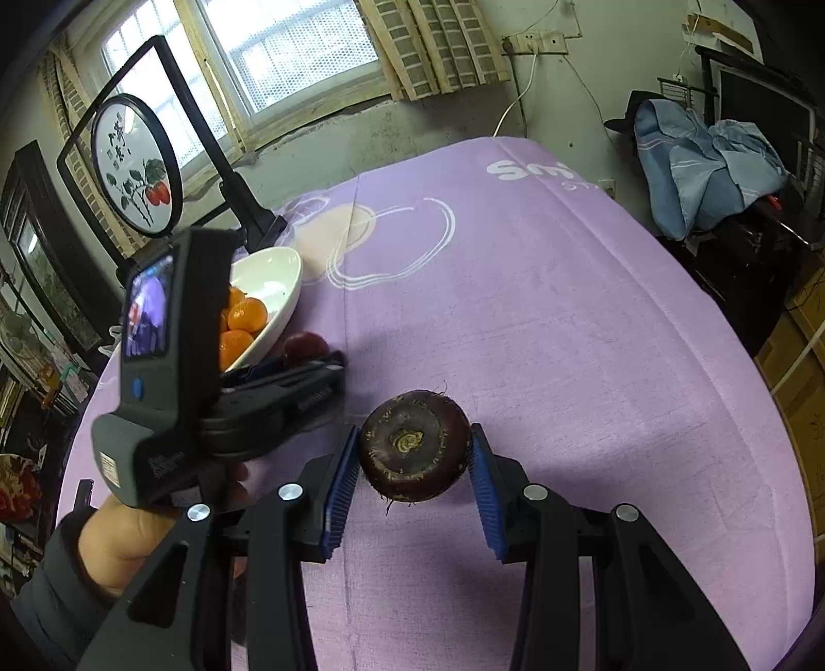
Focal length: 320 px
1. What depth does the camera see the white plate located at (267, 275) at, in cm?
Its depth is about 36.4cm.
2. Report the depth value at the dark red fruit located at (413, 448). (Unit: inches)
4.1in or so.
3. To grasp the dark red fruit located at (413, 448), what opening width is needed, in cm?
About 3.9cm.
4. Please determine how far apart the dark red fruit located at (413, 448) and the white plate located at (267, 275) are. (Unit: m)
approx 0.344m
